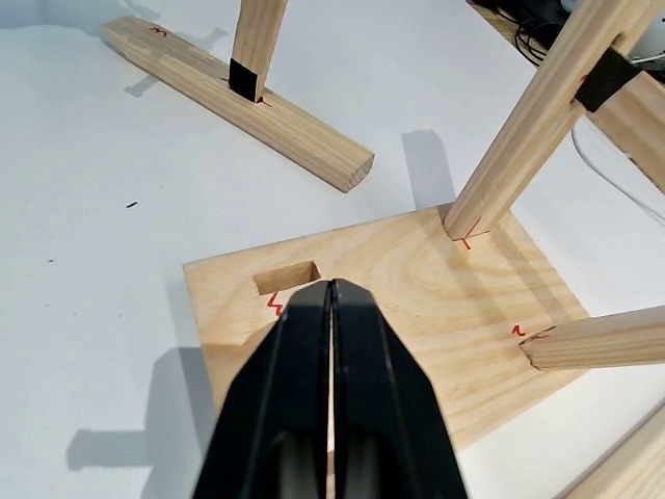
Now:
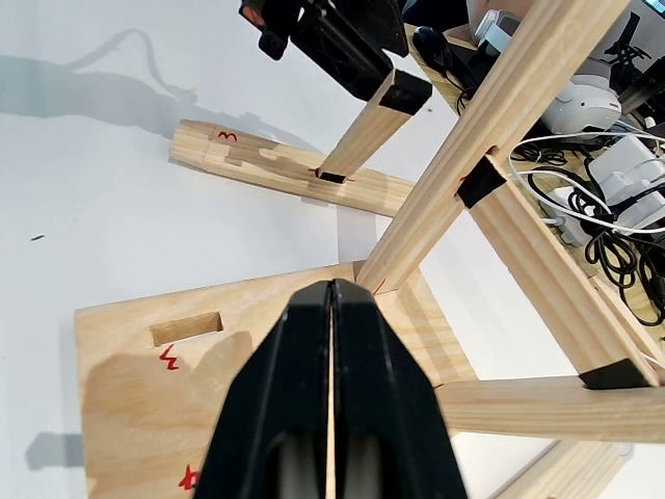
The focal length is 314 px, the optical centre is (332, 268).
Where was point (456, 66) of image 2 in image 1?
[508, 0]
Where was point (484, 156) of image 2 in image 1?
[609, 47]
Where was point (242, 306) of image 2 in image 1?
[334, 254]
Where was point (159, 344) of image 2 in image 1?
[263, 293]
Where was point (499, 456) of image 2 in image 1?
[618, 403]
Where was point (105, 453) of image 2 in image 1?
hidden
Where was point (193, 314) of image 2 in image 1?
[290, 264]
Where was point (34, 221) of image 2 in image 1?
[128, 190]
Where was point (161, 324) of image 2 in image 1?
[262, 274]
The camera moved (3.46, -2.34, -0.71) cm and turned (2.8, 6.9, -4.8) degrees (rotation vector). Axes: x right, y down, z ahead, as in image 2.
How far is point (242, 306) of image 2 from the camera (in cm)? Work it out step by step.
Match in image 1: (334, 254)
Lens distortion: small
Corrected for the turn = (334, 254) rotated by (-2.8, -6.9, 4.8) degrees = (297, 268)
Parallax in x = 297 - 242 = 55 px
Pixels from centre = 297 - 332 = -35 px
Depth = (focal length × move right - pixels from centre × move ahead) / parallax = (314 × 3.46 - (-35) × (-0.71)) / 55 = (1086.44 - 24.85) / 55 = 1061.59 / 55 = 19.3 cm
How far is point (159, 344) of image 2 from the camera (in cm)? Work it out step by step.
Match in image 1: (263, 293)
Lens distortion: small
Corrected for the turn = (263, 293) rotated by (-2.8, -6.9, 4.8) degrees = (219, 302)
Parallax in x = 219 - 159 = 60 px
Pixels from centre = 219 - 332 = -113 px
Depth = (focal length × move right - pixels from centre × move ahead) / parallax = (314 × 3.46 - (-113) × (-0.71)) / 60 = (1086.44 - 80.23) / 60 = 1006.21 / 60 = 16.8 cm
